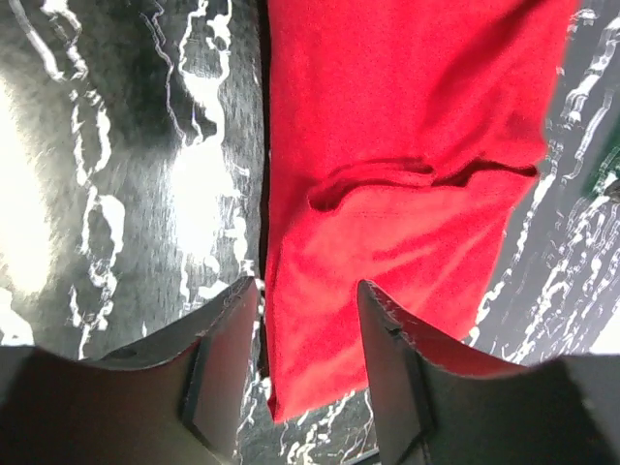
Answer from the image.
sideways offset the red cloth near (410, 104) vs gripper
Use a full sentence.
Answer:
Taken left-right from the claw, the red cloth near (410, 104) is located 6.2cm right.
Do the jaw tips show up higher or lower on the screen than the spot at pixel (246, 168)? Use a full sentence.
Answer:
In the image, the jaw tips appear lower than the spot at pixel (246, 168).
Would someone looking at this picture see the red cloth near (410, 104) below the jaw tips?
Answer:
No.
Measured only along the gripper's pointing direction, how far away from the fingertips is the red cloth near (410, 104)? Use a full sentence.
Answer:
Only counting the approach direction, the red cloth near (410, 104) is forward of the fingertip plane by 13.0cm.
